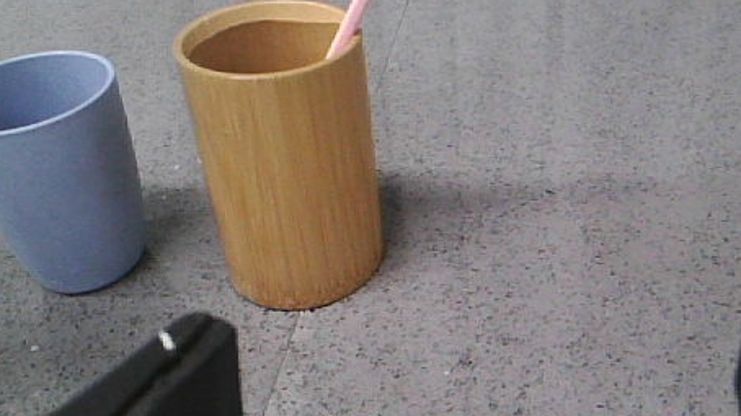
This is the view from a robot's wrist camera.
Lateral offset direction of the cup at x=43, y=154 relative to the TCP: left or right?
Left.
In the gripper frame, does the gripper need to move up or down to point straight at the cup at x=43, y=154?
Down.
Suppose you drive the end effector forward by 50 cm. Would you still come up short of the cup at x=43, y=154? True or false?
False.
